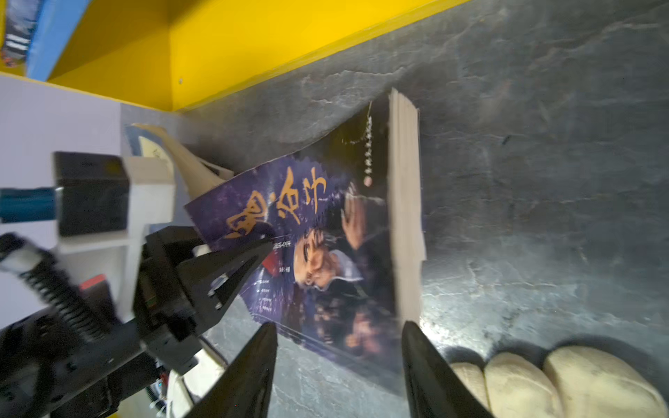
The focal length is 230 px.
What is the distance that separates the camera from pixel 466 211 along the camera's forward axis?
14.9 centimetres

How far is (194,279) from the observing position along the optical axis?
171 mm

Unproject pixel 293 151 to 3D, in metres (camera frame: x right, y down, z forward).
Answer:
(-0.044, -0.046, 0.230)

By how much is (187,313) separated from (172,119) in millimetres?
330

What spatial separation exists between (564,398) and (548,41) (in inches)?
6.91

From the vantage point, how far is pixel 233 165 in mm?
289

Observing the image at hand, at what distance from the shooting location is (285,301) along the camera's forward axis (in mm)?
206

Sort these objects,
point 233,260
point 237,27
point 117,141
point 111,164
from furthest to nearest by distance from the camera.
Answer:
point 117,141, point 237,27, point 233,260, point 111,164

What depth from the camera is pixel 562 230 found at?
124 millimetres

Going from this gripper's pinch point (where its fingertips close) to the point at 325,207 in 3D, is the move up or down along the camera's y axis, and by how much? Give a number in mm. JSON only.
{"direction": "up", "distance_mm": 47}

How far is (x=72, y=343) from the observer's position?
0.141 meters

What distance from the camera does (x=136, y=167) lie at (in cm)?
14.7

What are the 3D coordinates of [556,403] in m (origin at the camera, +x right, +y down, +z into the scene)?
(0.112, 0.097, 0.120)

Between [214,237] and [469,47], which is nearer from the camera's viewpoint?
[469,47]

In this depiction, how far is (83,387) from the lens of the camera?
149mm

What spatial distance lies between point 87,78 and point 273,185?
0.271 m

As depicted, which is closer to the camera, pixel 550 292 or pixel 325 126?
pixel 550 292

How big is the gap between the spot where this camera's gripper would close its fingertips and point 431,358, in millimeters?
37

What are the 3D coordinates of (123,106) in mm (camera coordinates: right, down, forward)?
(-471, -195, 514)

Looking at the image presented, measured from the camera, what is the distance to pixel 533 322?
0.436 ft

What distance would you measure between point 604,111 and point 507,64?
50 mm

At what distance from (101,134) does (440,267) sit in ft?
2.466

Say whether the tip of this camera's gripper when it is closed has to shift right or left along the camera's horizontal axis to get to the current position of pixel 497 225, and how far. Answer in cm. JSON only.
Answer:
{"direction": "right", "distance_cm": 9.7}

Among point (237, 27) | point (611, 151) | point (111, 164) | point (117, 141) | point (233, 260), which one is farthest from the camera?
point (117, 141)

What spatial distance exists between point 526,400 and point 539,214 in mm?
93

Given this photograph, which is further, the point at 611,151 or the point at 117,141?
the point at 117,141

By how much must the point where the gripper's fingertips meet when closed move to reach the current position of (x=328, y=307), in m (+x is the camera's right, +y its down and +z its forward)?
(-0.006, 0.020, 0.073)
